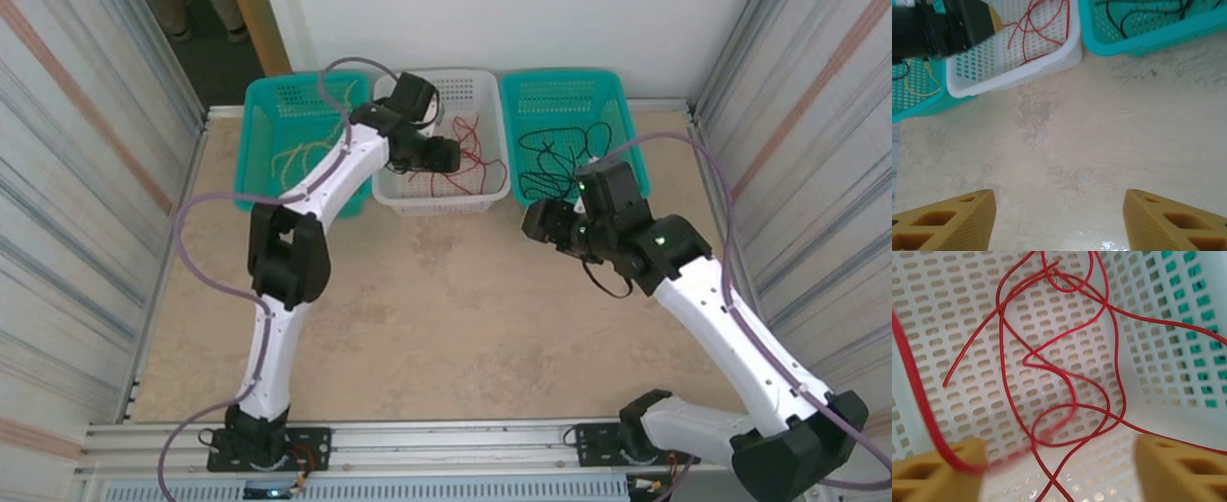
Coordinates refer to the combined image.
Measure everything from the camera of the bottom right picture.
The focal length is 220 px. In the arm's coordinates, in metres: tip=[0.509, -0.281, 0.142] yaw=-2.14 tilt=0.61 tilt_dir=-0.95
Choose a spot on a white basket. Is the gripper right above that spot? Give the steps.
White basket: at (945, 281)
Where the gripper would land: (1027, 415)
Gap right in the picture: about -0.073 m
Gap up in the picture: about 0.114 m
Picture right, in the arm's axes = (cos(yaw), sin(yaw)) = (cos(-2.14), sin(-2.14)) = (-0.539, -0.842)
Picture up, in the arm's axes = (-sin(yaw), cos(yaw)) = (0.842, -0.539)
Move = gap right * picture right + gap up * picture up = -0.073 * (-0.539, -0.842) + 0.114 * (0.842, -0.539) = (0.135, 0.000) m
Goal = tip + move = (0.509, -0.281) + (0.135, 0.000) = (0.644, -0.281) m
Distance to move = sqrt(0.135^2 + 0.000^2) = 0.135 m
Lined up (within 0.02 m)? 0.135 >= 0.02, so no
